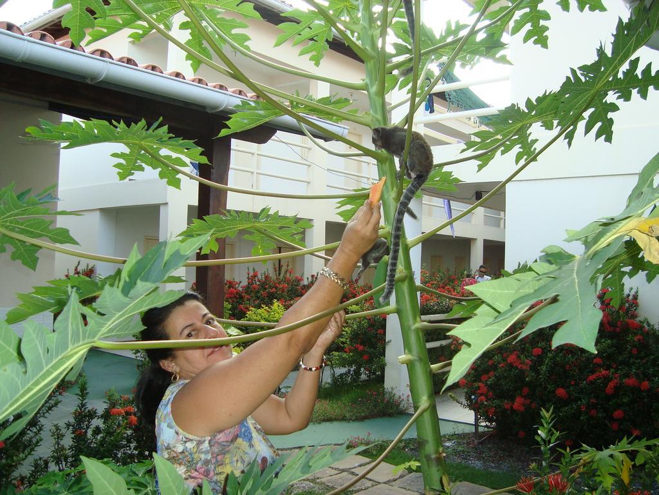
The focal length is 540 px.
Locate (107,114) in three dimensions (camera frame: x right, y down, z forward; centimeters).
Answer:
(-186, -112, 457)

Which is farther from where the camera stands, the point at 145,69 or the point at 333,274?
the point at 145,69

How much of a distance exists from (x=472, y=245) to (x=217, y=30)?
649 inches

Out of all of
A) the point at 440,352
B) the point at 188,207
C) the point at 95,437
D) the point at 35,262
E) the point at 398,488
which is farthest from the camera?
the point at 188,207

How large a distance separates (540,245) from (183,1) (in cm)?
501

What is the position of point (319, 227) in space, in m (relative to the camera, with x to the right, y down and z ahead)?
(-0.21, -0.42, 11.38)

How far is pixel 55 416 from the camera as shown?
566cm

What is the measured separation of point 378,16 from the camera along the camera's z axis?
1500mm

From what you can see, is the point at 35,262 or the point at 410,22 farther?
the point at 35,262

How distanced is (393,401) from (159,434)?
5.12 m

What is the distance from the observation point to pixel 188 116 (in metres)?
4.74

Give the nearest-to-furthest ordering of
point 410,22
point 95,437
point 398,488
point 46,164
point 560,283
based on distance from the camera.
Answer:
point 560,283 → point 410,22 → point 95,437 → point 398,488 → point 46,164

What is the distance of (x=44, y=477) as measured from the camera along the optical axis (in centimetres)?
237

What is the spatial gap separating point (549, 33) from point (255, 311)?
5.23 meters

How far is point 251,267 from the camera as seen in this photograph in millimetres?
10812

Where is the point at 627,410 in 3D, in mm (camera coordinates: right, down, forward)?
(2253, 1227, 4113)

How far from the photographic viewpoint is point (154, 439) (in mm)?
3430

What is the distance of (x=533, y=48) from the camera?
5520mm

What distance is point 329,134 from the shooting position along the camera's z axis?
1.07 m

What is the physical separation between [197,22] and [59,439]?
293cm

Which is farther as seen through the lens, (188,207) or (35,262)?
(188,207)

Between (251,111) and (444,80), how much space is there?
5931mm

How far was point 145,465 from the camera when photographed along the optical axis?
264 centimetres
